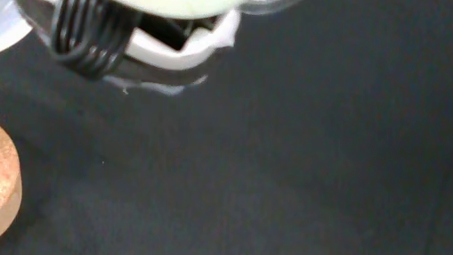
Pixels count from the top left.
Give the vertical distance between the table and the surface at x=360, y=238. Approximately 0.0 centimeters
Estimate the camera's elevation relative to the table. Approximately 29.0 centimeters
